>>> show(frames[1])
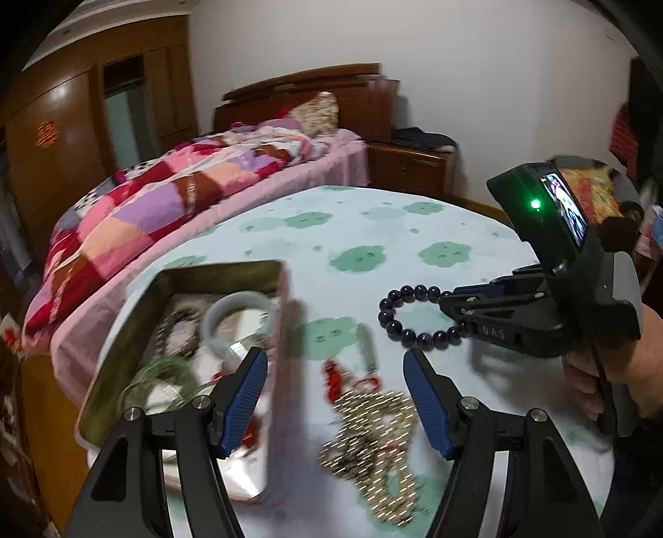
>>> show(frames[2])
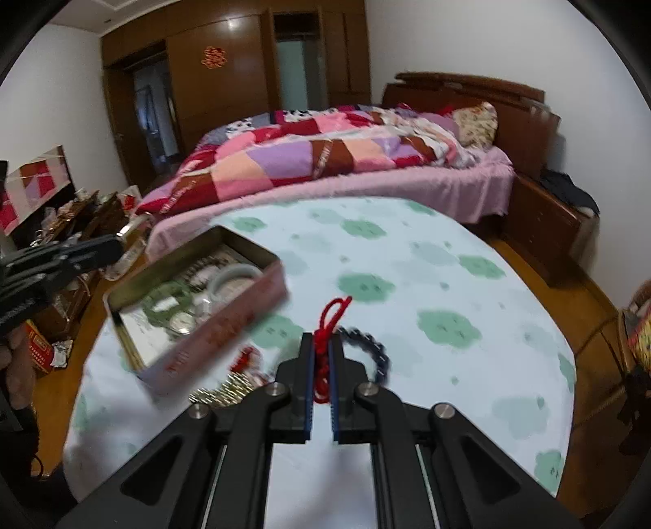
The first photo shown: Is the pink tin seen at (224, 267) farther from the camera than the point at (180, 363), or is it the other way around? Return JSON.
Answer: {"answer": "pink tin seen at (224, 267)"}
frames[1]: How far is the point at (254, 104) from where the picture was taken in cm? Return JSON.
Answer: {"answer_cm": 182.3}
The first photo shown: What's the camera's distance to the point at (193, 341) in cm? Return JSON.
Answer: {"answer_cm": 20.4}
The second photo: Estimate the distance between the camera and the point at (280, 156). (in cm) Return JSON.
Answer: {"answer_cm": 87.4}
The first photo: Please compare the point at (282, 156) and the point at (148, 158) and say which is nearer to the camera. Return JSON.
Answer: {"answer": "point at (282, 156)"}
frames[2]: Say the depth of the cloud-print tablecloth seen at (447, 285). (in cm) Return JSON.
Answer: {"answer_cm": 27.0}
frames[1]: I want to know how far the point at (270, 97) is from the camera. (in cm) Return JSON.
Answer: {"answer_cm": 171.6}
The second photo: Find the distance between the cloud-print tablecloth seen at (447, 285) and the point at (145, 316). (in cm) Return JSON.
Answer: {"answer_cm": 37.9}
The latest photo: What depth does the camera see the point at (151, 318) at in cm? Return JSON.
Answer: {"answer_cm": 25.8}
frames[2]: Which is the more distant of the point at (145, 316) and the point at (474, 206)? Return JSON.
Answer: {"answer": "point at (474, 206)"}
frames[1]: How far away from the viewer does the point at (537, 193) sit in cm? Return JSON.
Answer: {"answer_cm": 8.8}
